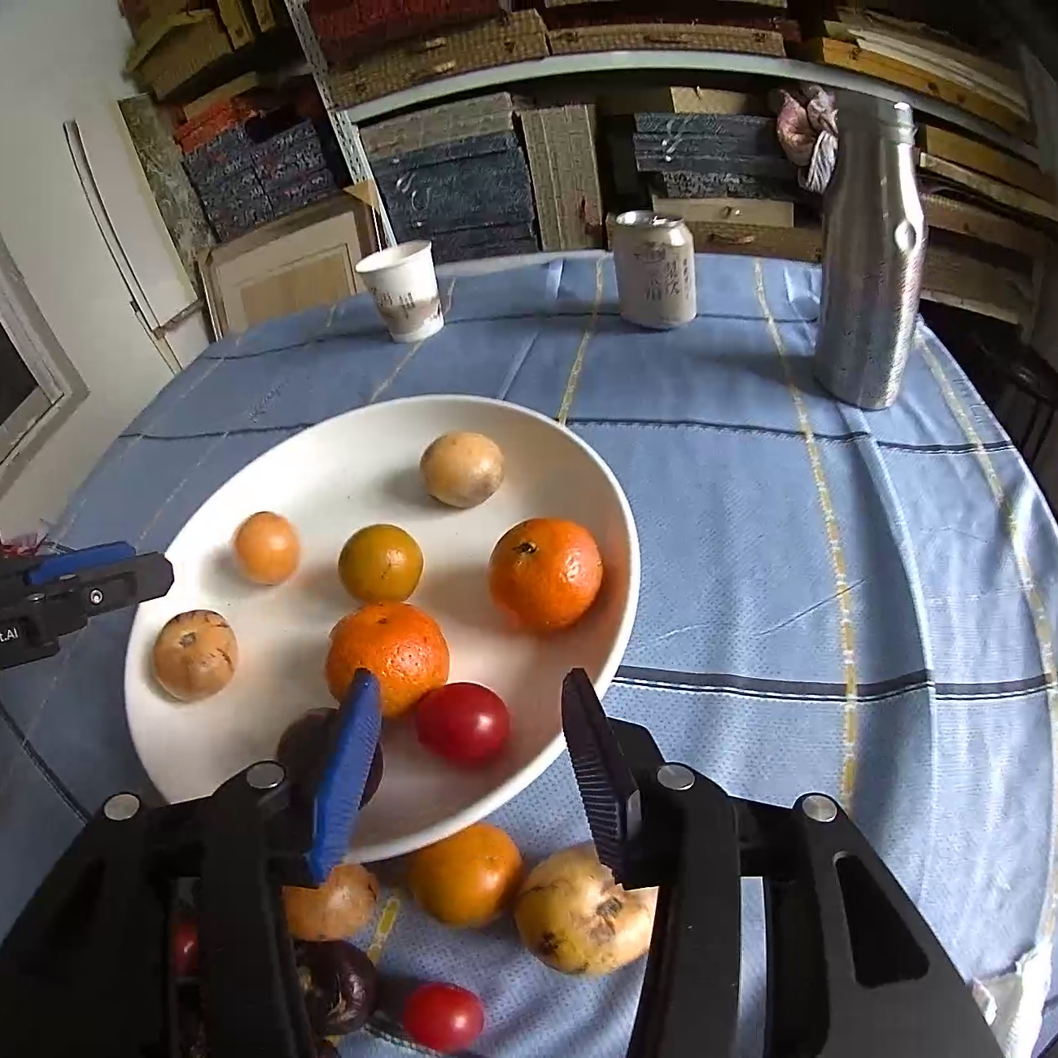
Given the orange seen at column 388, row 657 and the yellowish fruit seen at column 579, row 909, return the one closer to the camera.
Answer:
That's the yellowish fruit.
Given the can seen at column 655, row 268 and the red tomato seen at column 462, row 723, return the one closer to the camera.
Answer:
That's the red tomato.
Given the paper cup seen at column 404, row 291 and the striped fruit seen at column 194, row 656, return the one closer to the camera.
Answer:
That's the striped fruit.
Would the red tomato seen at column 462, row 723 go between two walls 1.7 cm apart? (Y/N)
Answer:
N
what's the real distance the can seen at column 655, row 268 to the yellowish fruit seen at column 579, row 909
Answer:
I'd say 38.4 cm.
